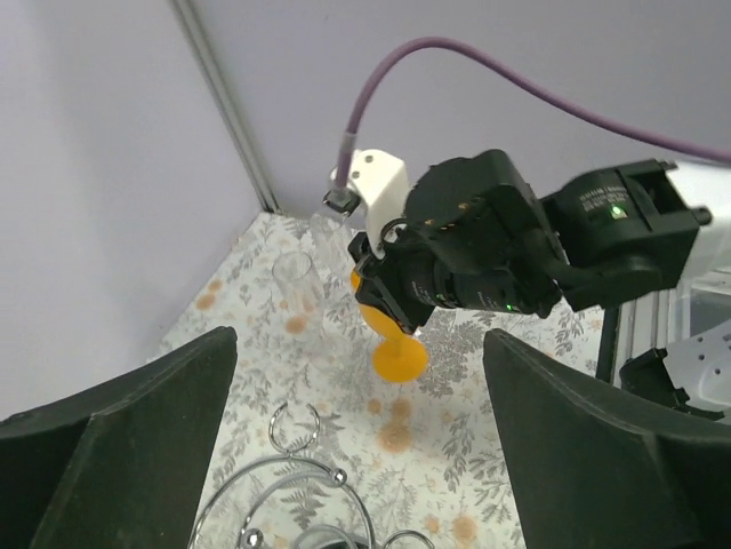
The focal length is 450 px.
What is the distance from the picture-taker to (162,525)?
0.097 metres

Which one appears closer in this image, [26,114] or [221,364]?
[221,364]

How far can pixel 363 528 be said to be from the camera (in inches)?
21.57

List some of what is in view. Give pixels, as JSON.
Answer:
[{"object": "orange wine glass", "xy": [400, 358]}]

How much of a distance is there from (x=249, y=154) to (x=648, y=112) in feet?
2.309

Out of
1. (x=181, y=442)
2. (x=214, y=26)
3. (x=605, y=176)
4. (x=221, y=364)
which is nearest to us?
(x=181, y=442)

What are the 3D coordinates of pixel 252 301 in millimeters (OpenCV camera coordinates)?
(-215, 38, 827)

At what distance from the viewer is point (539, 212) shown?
279 mm

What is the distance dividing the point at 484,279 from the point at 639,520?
0.243 meters

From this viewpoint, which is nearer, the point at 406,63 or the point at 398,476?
the point at 398,476

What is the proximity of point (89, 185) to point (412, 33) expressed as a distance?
51.4 cm

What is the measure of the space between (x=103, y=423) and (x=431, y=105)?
69.6 cm

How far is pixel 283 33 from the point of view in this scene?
69.5 centimetres

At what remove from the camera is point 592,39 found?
0.531 metres

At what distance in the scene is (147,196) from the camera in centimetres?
74.0

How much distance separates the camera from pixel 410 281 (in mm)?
361

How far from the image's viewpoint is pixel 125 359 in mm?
760

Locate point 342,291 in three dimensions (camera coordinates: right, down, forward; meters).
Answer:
(-0.048, 0.019, 0.804)
